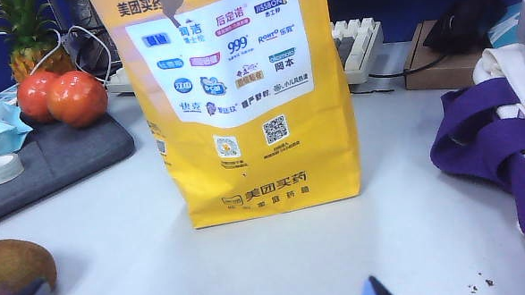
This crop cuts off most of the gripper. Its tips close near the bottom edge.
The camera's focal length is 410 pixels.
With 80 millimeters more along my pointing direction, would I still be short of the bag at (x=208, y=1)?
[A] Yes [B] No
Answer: A
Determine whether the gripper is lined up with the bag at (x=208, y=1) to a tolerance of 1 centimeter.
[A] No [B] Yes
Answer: A
